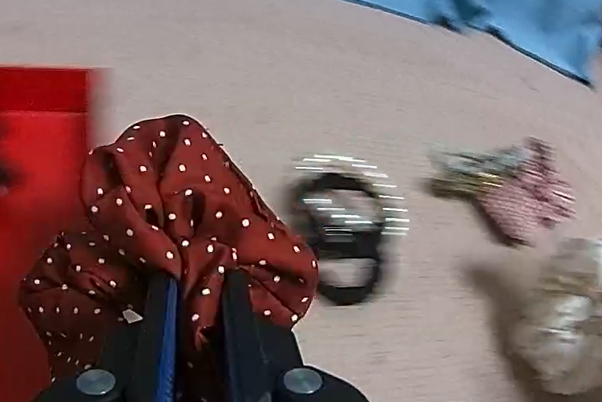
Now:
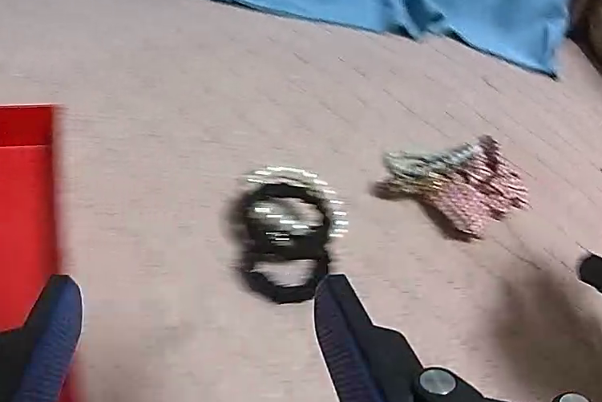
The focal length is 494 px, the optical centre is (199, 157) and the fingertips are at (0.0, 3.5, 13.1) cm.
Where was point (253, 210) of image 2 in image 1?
[302, 201]
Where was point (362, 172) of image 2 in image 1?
[411, 166]
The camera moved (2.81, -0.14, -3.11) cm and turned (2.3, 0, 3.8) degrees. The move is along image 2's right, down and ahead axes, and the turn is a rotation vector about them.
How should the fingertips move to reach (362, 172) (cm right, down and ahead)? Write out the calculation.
In image 1: (411, 166)
Lens distortion: too large to triangulate
Estimated depth ≈ 34.8 cm
Right of the camera ≈ 12.0 cm
Down from the camera ≈ 1.1 cm
Offset = (right, down, depth) - fingertips = (12.0, 1.1, 34.8) - (0.0, 3.5, 13.1) = (12.0, -2.4, 21.7) cm
Between the fingers? no
